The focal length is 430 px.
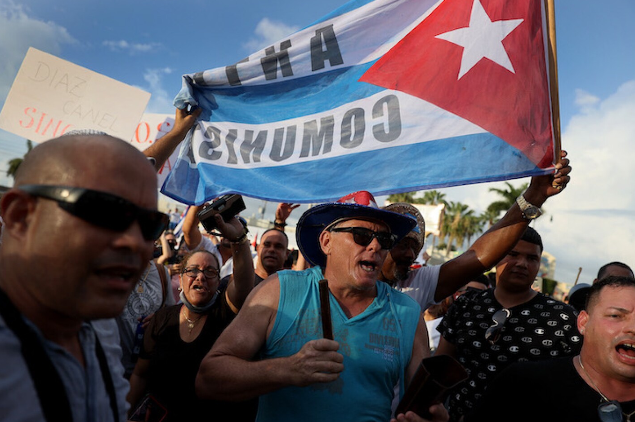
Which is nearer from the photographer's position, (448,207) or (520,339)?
(520,339)

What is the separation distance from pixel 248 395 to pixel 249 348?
224 millimetres

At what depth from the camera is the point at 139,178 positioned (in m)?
1.16

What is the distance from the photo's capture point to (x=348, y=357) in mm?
2088

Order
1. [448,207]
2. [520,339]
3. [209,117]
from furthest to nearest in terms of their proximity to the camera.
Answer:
[448,207] → [209,117] → [520,339]

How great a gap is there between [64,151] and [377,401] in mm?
1725

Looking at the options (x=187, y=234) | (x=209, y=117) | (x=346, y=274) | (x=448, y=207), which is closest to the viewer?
(x=346, y=274)

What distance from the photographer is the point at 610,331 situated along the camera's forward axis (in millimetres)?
2189

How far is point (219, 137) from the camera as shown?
3.91 m

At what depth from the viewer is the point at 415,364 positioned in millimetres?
2197

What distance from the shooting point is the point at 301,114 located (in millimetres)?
3655

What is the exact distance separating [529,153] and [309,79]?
186 cm

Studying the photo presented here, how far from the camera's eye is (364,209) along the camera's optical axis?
247 centimetres

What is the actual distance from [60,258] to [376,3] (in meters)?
3.19

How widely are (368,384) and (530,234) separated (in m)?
2.11

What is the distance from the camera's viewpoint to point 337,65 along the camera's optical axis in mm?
3590

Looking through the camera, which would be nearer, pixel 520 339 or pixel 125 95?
pixel 520 339

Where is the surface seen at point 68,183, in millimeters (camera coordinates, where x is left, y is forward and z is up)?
(612, 1047, 68)

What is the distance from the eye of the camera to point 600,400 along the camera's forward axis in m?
2.12

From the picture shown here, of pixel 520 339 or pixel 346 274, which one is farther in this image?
pixel 520 339

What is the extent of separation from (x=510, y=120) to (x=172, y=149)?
2461 millimetres

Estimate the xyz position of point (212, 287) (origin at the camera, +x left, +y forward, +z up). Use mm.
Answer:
(867, 3501, -627)

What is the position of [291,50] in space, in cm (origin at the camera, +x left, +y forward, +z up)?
(22, 366, 138)
